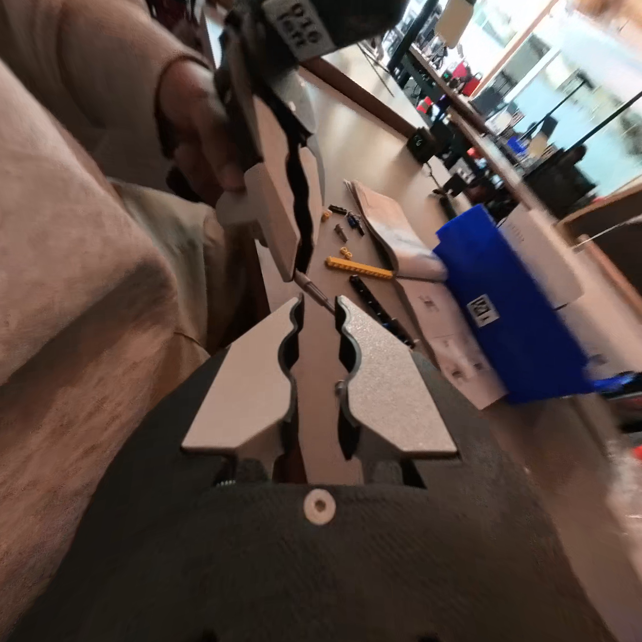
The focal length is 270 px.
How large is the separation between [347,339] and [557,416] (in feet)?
1.699

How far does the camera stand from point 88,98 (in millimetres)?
184

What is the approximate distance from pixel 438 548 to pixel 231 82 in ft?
0.637

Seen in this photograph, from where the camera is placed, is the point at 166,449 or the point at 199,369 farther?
the point at 199,369

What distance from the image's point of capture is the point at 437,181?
0.755m

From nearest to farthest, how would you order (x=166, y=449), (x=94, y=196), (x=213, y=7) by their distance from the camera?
1. (x=166, y=449)
2. (x=94, y=196)
3. (x=213, y=7)

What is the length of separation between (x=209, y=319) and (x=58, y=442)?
15.1 cm

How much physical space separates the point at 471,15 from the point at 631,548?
303.1 centimetres

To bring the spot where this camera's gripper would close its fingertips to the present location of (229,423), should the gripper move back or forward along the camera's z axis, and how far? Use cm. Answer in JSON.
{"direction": "back", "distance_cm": 8.4}

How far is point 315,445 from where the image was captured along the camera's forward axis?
18.8cm

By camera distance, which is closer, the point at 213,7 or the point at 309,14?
the point at 309,14

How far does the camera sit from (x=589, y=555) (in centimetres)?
30.1

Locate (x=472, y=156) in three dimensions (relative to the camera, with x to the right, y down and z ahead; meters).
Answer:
(1.141, -1.237, 2.027)

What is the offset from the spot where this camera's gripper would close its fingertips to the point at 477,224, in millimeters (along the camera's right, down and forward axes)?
(228, -126, 239)

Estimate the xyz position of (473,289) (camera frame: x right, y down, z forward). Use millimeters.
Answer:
(228, -48, 402)

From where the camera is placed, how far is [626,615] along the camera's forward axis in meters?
0.285

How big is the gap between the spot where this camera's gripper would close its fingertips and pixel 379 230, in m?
0.274

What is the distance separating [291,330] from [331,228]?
0.265 m

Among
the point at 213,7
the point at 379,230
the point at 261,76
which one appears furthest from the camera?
the point at 213,7

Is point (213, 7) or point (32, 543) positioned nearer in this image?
point (32, 543)

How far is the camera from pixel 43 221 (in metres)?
0.073

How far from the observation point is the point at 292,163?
7.04 inches

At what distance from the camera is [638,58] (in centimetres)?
424.0

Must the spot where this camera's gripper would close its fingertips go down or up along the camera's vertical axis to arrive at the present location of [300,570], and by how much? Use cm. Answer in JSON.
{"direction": "down", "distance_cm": 5.4}

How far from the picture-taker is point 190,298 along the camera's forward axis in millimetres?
211

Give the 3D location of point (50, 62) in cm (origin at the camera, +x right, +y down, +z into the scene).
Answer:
(-17.0, -16.3, 16.9)

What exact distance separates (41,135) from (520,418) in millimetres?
489
